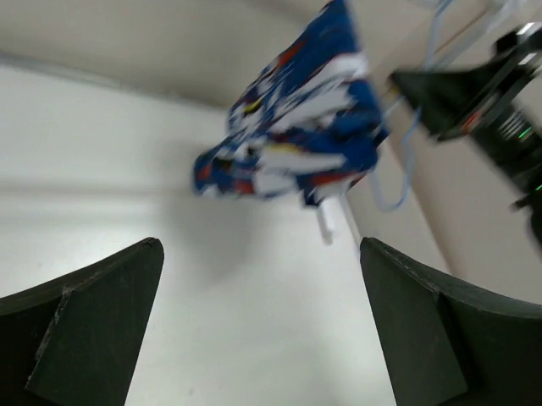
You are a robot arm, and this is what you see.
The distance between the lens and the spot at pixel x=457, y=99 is 13.5 inches.
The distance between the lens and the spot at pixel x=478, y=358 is 2.6 inches.
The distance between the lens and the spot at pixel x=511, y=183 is 14.4 inches.
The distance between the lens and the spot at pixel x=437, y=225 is 32.6 inches.
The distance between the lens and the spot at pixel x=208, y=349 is 19.9 inches.
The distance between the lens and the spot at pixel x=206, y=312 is 20.8 inches.
